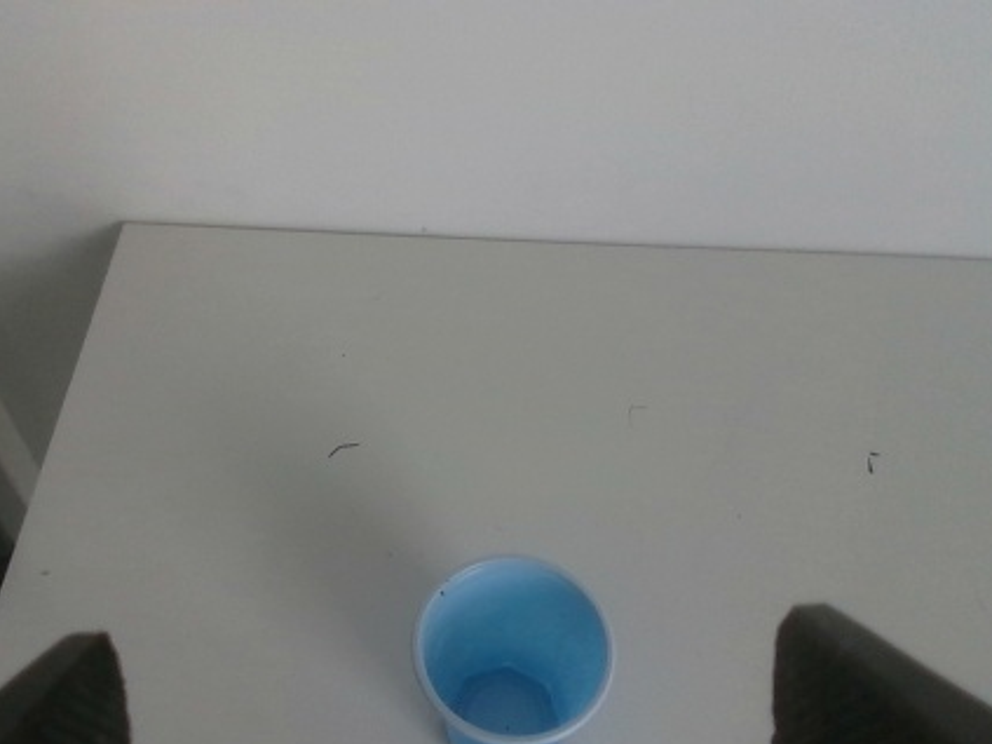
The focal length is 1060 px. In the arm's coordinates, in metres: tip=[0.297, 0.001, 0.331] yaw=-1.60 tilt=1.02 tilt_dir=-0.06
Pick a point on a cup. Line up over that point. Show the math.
Cup: at (514, 665)
Going straight down, the gripper lands: below the picture
Gap right in the picture ≈ 0.047 m
Gap up in the picture ≈ 0.147 m
Picture right, in the arm's axes = (cos(yaw), sin(yaw)) = (cos(-1.60), sin(-1.60)) = (-0.029, -1.000)
Picture up, in the arm's axes = (-sin(yaw), cos(yaw)) = (1.000, -0.029)
Move = gap right × picture right + gap up × picture up = 0.047 × (-0.029, -1.000) + 0.147 × (1.000, -0.029) = (0.146, -0.051) m
Target = tip + move = (0.297, 0.001) + (0.146, -0.051) = (0.443, -0.050) m
Length of the move = √(0.146² + (-0.051)²) = 0.155 m
Lined up already (within 0.02 m)? 0.155 ≥ 0.02, so no
